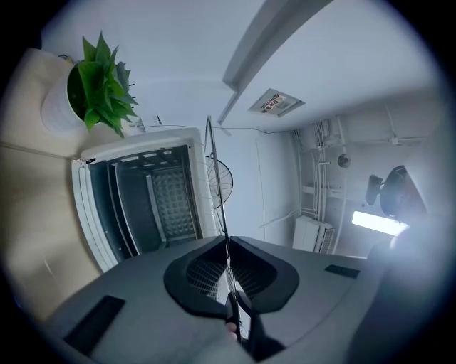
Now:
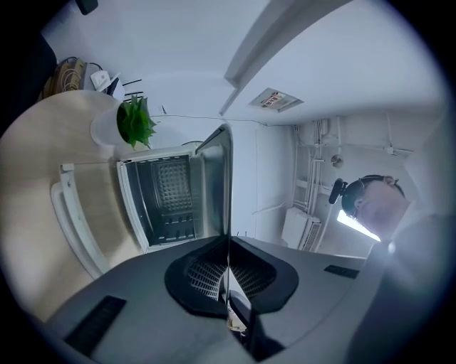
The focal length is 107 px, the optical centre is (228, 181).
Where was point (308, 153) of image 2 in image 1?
[311, 158]
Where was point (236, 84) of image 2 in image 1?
[235, 87]
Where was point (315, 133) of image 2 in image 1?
[316, 136]
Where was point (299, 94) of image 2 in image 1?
[300, 95]
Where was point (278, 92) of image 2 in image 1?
[279, 94]
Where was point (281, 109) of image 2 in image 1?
[282, 114]
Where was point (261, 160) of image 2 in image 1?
[264, 169]
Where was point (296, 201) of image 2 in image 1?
[304, 209]
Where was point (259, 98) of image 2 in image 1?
[260, 102]
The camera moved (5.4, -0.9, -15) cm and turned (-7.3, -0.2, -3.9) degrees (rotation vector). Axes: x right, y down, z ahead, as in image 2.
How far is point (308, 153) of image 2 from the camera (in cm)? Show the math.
Same point in image 1: (311, 158)
Lens distortion: too large to triangulate
Depth ≈ 184.7 cm
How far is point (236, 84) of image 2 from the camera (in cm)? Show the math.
Same point in image 1: (235, 87)
Lens distortion: too large to triangulate
Depth ≈ 87.0 cm
